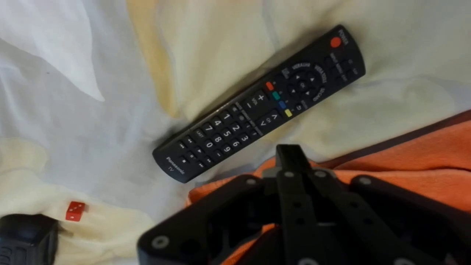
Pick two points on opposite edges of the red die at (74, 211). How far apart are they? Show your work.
Actual size ≈ 2.1 cm
Edge pixels: (71, 220), (79, 202)
Apparent size = √((79 - 71)² + (220 - 202)²) = 20 px
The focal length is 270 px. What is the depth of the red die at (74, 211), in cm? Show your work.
Distance = focal length · actual size / apparent size = 270 · 2.1 / 20 = 28.4 cm
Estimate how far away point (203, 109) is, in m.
0.252
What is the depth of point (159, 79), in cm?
24.3
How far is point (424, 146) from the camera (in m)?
0.251
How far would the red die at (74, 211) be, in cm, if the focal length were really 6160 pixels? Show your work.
Distance = focal length · actual size / apparent size = 6160 · 2.1 / 20 = 646.8 cm
